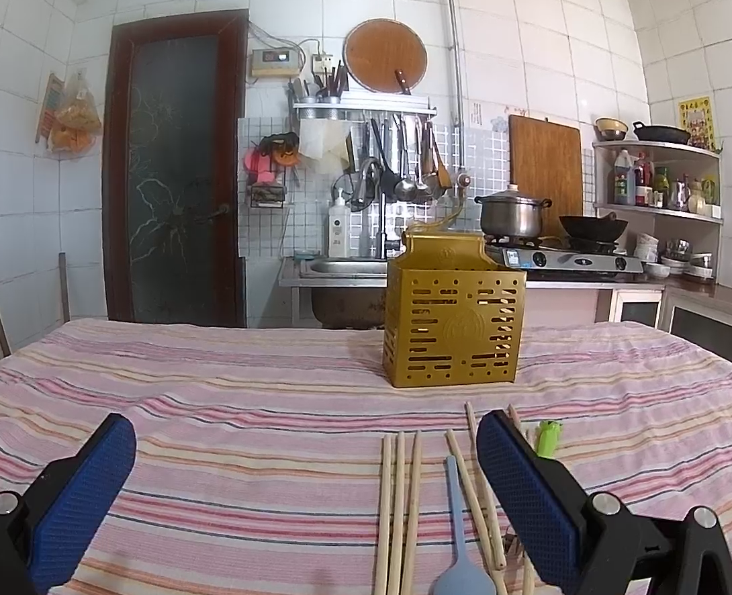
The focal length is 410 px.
Prompt: How far back from the lens is the spot at [583, 172], in centimeters?
Response: 189

Prompt: does the camera sit more than 60 cm from the spot at [84, 170]
Response: Yes

Prompt: Find the depth of the spot at [83, 152]. Give it in centimeters.
Response: 148

Prompt: Could you estimate how far the spot at [203, 225] is from the camera, in centimeters?
Response: 166

Prompt: Which sits further from the lens, the spot at [97, 144] or the spot at [409, 454]?
Response: spot at [97, 144]

Prompt: Determine the distance from the spot at [147, 3] to the spot at [409, 454]. Give it in centimeters.
Response: 212

Prompt: distance from camera to the spot at [147, 3], in centimeters?
Response: 138

Prompt: Give the 3D distance separating the spot at [203, 225] and the spot at [583, 172]. Give it in centimeters.
Response: 188

